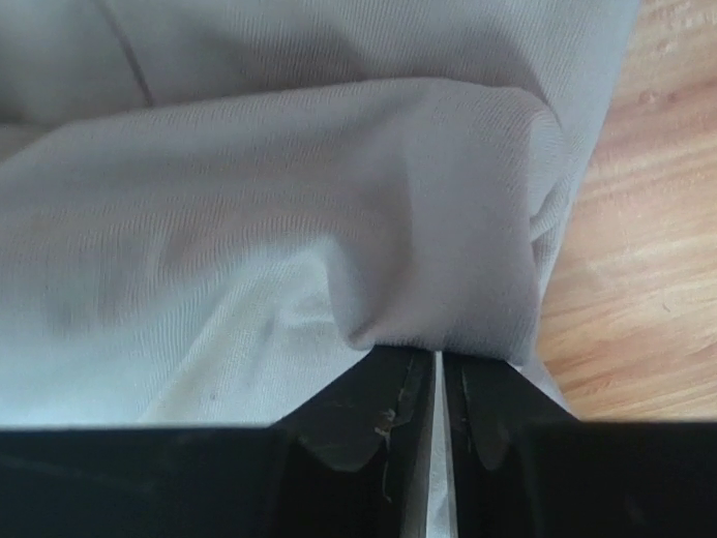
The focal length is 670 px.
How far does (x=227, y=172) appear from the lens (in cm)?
14.5

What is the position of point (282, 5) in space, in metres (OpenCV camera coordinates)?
(-0.014, -0.050, 0.126)

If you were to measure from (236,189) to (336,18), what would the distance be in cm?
4.2

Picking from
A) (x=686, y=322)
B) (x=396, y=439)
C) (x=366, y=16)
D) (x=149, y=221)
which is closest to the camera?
(x=396, y=439)

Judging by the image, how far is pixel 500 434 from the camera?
0.08 meters

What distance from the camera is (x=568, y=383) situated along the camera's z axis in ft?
0.74

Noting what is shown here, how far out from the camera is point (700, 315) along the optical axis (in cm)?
19.7

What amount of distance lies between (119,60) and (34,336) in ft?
0.23

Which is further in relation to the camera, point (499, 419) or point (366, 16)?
point (366, 16)

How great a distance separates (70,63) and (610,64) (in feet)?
0.36

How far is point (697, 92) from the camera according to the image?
138mm

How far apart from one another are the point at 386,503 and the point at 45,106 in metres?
0.12

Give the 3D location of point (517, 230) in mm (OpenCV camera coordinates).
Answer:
(33, -8, 133)

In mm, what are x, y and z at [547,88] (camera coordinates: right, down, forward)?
(40, -38, 135)

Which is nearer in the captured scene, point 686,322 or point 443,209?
point 443,209

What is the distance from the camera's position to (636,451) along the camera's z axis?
1.27 inches

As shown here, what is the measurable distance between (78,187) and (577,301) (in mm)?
135

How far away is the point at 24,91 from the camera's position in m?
0.14

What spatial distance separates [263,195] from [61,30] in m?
0.05

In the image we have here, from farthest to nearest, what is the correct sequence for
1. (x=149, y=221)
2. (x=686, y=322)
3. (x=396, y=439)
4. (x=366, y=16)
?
1. (x=686, y=322)
2. (x=149, y=221)
3. (x=366, y=16)
4. (x=396, y=439)

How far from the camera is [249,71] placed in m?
0.14

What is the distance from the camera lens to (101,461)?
35 mm

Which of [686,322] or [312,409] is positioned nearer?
[312,409]
